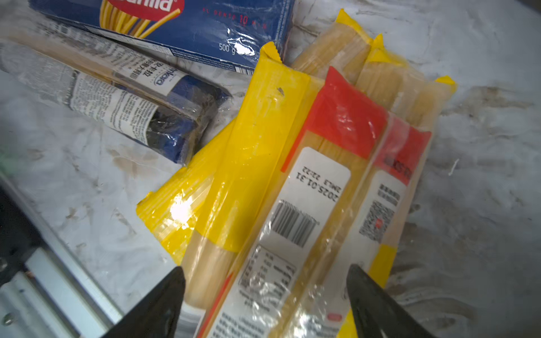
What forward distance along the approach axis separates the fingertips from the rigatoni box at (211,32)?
5.6in
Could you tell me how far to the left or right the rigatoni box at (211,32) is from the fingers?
1.8in left
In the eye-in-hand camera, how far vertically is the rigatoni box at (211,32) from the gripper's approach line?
4.4in up
